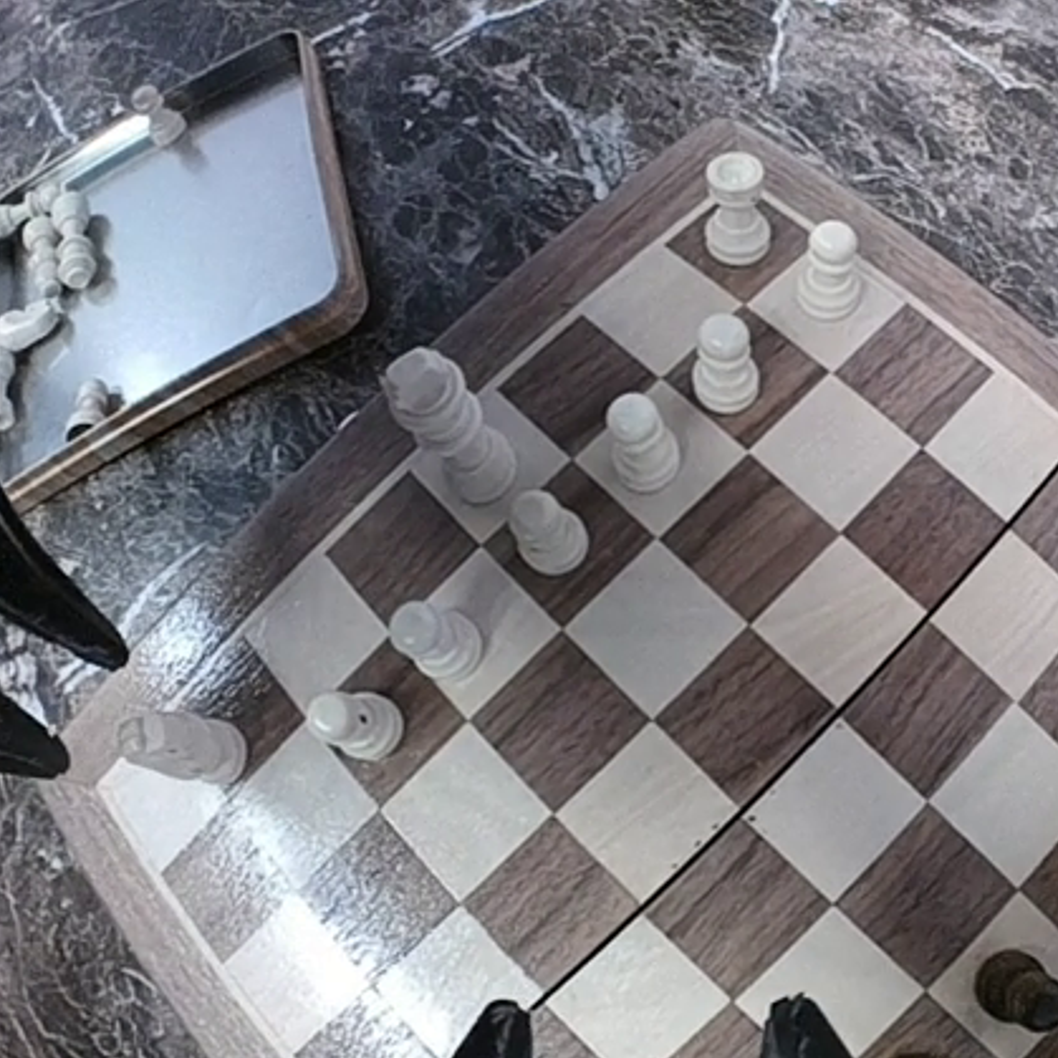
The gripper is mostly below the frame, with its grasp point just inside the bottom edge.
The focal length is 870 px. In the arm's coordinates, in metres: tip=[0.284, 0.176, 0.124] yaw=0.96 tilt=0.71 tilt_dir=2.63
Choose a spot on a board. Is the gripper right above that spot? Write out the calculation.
Board: at (872, 829)
Going straight down, the gripper lands at: (685, 944)
Offset right in the picture ≈ 0.041 m
Offset up in the picture ≈ 0.025 m
Picture right, in the arm's axes = (cos(yaw), sin(yaw)) = (cos(0.96), sin(0.96)) = (0.574, 0.819)
Picture up, in the arm's axes = (-sin(yaw), cos(yaw)) = (-0.819, 0.574)
Move = offset right · picture right + offset up · picture up = 0.041 · (0.574, 0.819) + 0.025 · (-0.819, 0.574) = (0.003, 0.048) m
Goal = tip + move = (0.284, 0.176) + (0.003, 0.048) = (0.287, 0.224) m
Distance to move = √(0.003² + 0.048²) = 0.048 m
Lined up (within 0.02 m)? 0.048 ≥ 0.02, so no
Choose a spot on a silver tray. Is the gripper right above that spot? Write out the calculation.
Silver tray: at (218, 220)
Going straight down, the gripper lands at: (685, 944)
Offset right in the picture ≈ -0.172 m
Offset up in the picture ≈ 0.236 m
Picture right, in the arm's axes = (cos(yaw), sin(yaw)) = (cos(0.96), sin(0.96)) = (0.574, 0.819)
Picture up, in the arm's axes = (-sin(yaw), cos(yaw)) = (-0.819, 0.574)
Move = offset right · picture right + offset up · picture up = -0.172 · (0.574, 0.819) + 0.236 · (-0.819, 0.574) = (-0.292, -0.005) m
Goal = tip + move = (0.284, 0.176) + (-0.292, -0.005) = (-0.008, 0.171) m
Distance to move = √((-0.292)² + (-0.005)²) = 0.292 m
Lined up (within 0.02 m)? 0.292 ≥ 0.02, so no
